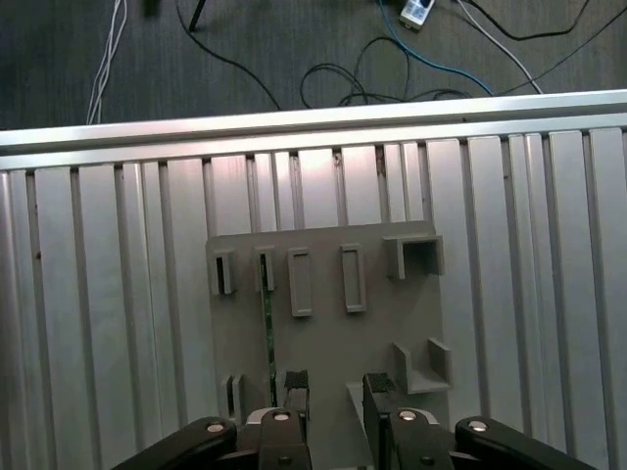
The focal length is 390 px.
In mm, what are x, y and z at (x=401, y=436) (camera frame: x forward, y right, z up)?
(102, 24, -52)

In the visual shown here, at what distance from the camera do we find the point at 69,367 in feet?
1.136

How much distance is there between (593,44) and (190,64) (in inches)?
50.66

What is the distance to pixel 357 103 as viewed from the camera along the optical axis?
47.02 inches

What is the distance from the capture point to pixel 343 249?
0.338 m

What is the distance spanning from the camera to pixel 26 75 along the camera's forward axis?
46.45 inches

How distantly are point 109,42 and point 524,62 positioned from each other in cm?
130.5

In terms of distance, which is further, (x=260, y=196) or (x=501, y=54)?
(x=501, y=54)

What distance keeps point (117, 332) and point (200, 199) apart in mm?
142

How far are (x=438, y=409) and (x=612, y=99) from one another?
0.335 metres

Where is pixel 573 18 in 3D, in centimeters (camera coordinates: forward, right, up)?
(123.9, 84.5, 71.9)

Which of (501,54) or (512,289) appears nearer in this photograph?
(512,289)

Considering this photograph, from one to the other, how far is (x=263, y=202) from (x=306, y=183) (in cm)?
4.3

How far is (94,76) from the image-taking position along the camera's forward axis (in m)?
1.177

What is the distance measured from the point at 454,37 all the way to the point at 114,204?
1.225 meters

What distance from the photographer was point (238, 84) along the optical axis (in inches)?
46.52

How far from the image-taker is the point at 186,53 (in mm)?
1180

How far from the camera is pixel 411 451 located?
0.309 feet

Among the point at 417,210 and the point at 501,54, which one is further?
the point at 501,54

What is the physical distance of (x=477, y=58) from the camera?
1215mm

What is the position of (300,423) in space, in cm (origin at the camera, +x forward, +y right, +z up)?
(10.9, -0.3, -5.2)
